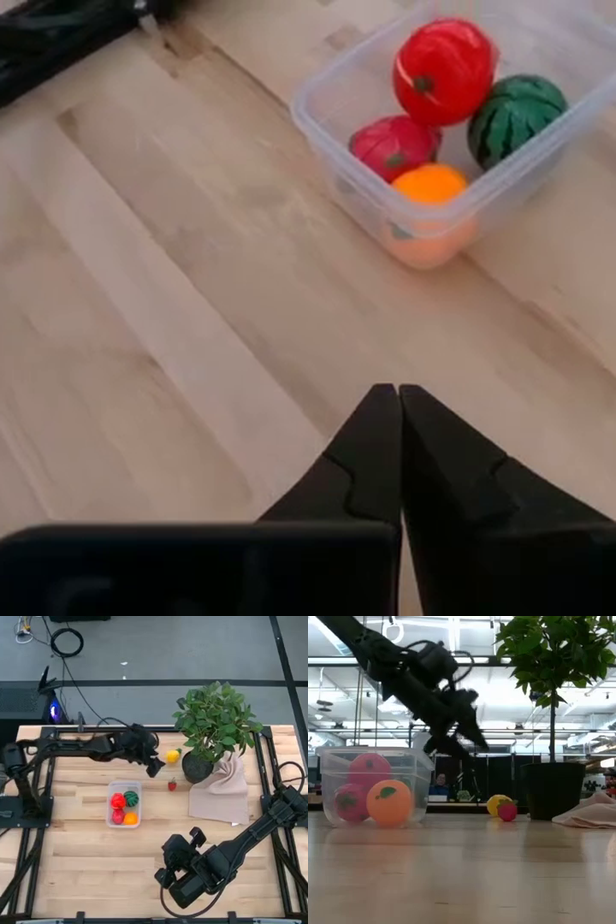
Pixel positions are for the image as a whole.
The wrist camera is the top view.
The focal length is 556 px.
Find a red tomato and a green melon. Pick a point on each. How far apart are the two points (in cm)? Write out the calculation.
Red tomato: pixel (445, 69), depth ≈ 30.4 cm
Green melon: pixel (517, 117), depth ≈ 31.4 cm
Offset in the image plane ≈ 4.8 cm
Depth offset = 31.4 - 30.4 = 1.0 cm
Distance = √(offset in the image plane² + depth offset²) = √(4.8² + 1.0²) = 4.9 cm
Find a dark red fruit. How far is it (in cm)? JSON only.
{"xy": [392, 144], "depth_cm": 32.6}
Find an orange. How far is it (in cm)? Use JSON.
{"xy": [428, 182], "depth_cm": 30.7}
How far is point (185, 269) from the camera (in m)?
0.359
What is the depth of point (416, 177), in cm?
31.0
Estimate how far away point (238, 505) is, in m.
0.290
